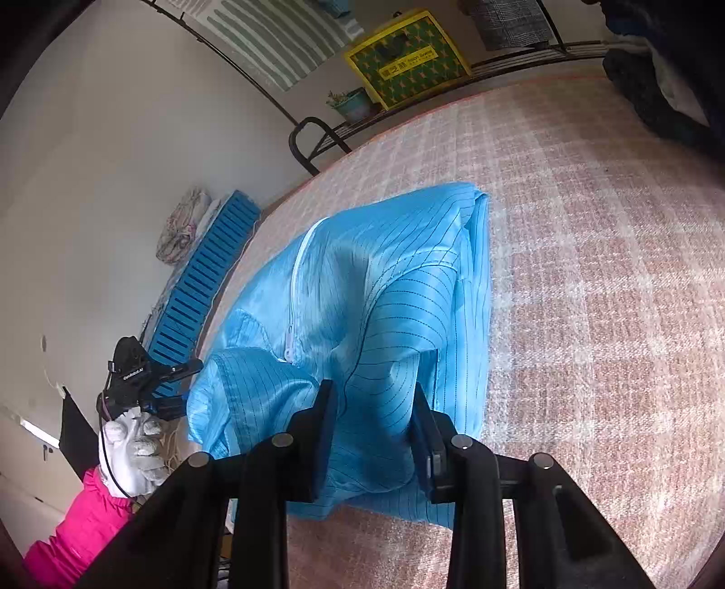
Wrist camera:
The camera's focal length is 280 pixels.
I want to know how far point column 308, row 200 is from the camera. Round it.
It's 50 centimeters away.
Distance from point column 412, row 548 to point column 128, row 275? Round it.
I'd say 286 centimeters.
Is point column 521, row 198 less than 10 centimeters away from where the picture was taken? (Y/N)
N.
